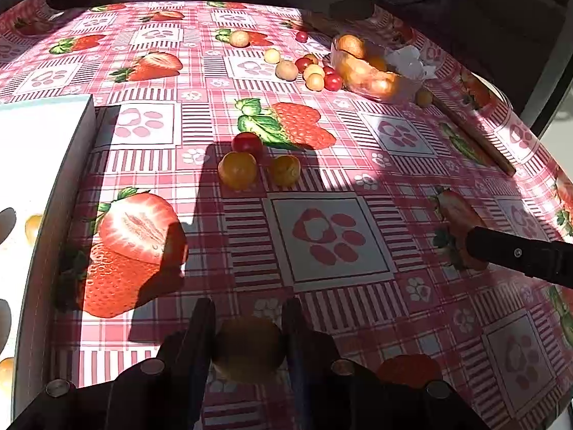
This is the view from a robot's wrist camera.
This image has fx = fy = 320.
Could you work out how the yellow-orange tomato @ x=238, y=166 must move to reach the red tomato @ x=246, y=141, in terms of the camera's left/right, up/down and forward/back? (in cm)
Right: 0.5 centimetres, up: 2.1 centimetres, forward: 1.9 centimetres
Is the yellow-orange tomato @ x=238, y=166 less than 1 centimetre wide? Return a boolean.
False
